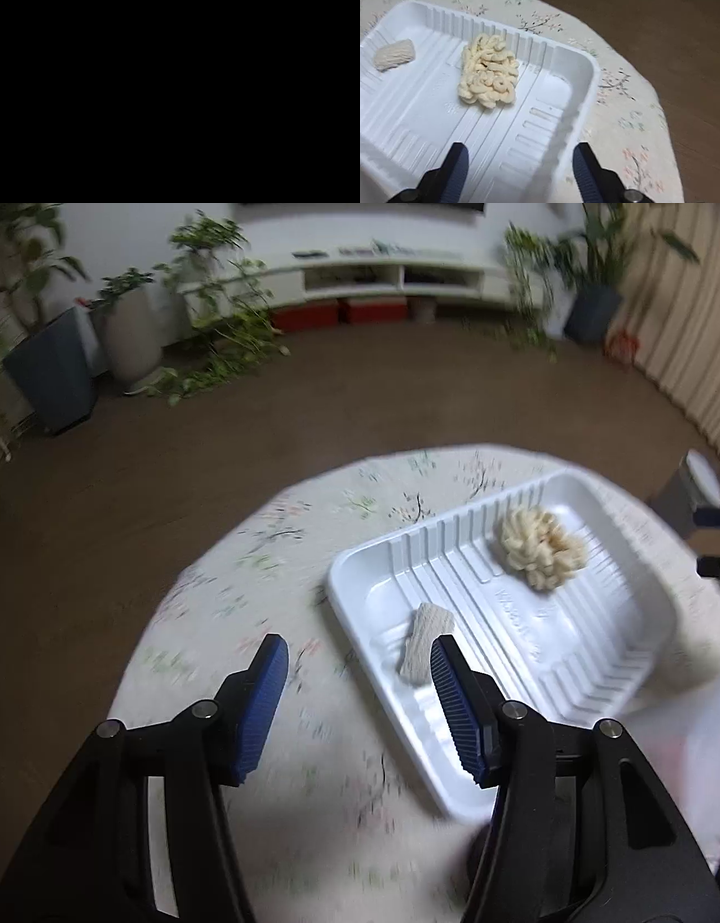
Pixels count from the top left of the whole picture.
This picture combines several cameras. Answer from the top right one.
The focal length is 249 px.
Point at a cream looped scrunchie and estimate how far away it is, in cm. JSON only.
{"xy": [489, 76], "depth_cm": 22.2}
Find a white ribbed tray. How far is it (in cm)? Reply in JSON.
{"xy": [559, 63], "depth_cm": 25.3}
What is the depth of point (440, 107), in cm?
24.6
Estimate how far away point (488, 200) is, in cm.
19.5
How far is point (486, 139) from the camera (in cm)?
22.6
